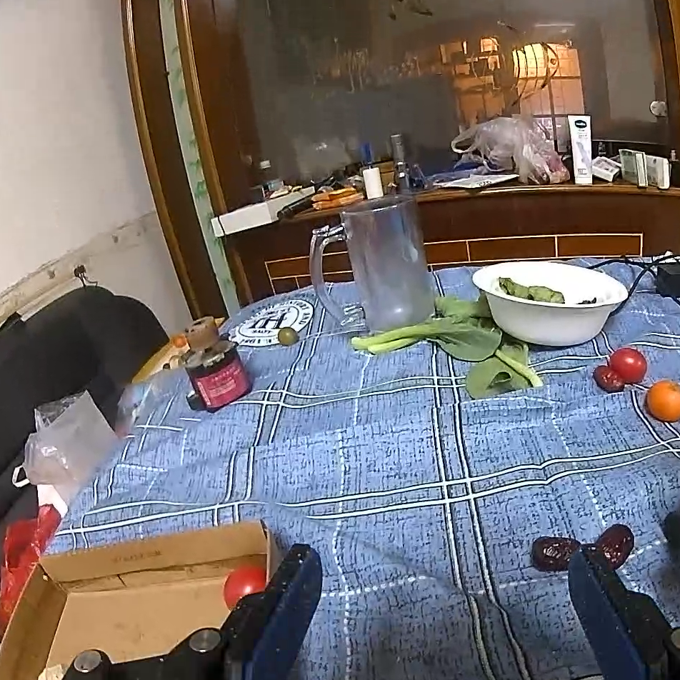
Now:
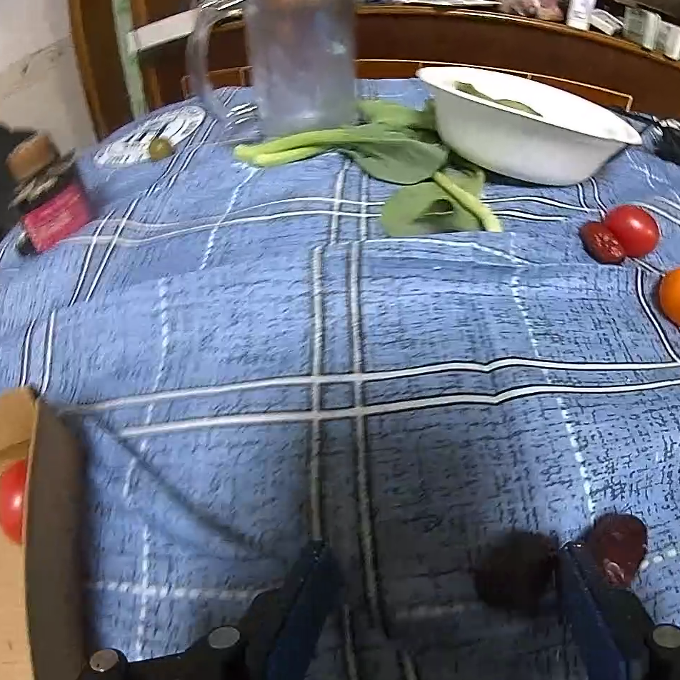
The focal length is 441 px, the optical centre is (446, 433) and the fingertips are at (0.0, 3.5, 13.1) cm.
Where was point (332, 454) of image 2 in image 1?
[459, 519]
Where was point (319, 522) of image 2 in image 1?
[455, 550]
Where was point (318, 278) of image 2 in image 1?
[437, 427]
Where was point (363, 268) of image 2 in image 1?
[463, 420]
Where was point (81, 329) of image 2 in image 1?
[277, 459]
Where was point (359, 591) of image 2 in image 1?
[479, 579]
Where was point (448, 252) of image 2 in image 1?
[510, 404]
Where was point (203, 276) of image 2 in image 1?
[366, 428]
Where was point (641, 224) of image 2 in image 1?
[634, 360]
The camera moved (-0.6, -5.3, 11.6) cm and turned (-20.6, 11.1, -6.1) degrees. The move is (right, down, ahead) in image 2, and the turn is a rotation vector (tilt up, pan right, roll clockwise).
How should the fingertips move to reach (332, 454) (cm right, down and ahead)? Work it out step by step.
Same point in image 1: (459, 519)
Lens distortion: small
With the camera's turn undone = (459, 519) rotated by (20.6, -11.1, 6.1) degrees = (371, 355)
Parallax in y = 355 - 454 = -99 px
Pixels from centre = 355 - 433 = -78 px
Depth = (focal length × move down - pixels from centre × move ahead) / parallax = (441 × (-5.3) - (-78) × 11.6) / (-99) = (-2337.3 - (-904.8)) / (-99) = -1432.5 / (-99) = 14.5 cm
Right of the camera = (x - centre x) × depth / focal length = (332 - 446) × 14.5 / 441 = -3.7 cm
Down from the camera = (y - centre y) × depth / focal length = (454 - 433) × 14.5 / 441 = 0.7 cm
From the fingertips = (right, down, depth) - fingertips = (-3.7, 0.7, 14.5) - (0.0, 3.5, 13.1) = (-3.7, -2.8, 1.4) cm
Is that point where the fingertips would close? no
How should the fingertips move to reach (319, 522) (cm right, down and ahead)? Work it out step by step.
Same point in image 1: (455, 550)
Lens distortion: small
With the camera's turn undone = (455, 550) rotated by (20.6, -11.1, 6.1) degrees = (365, 385)
Parallax in y = 385 - 522 = -137 px
Pixels from centre = 385 - 433 = -48 px
Depth = (focal length × move down - pixels from centre × move ahead) / parallax = (441 × (-5.3) - (-48) × 11.6) / (-137) = (-2337.3 - (-556.8)) / (-137) = -1780.5 / (-137) = 13.0 cm
Right of the camera ≈ -3.9 cm
Down from the camera ≈ 2.7 cm
From the fingertips = (right, down, depth) - fingertips = (-3.9, 2.7, 13.0) - (0.0, 3.5, 13.1) = (-3.9, -0.8, -0.1) cm
Is that point where the fingertips would close? maybe
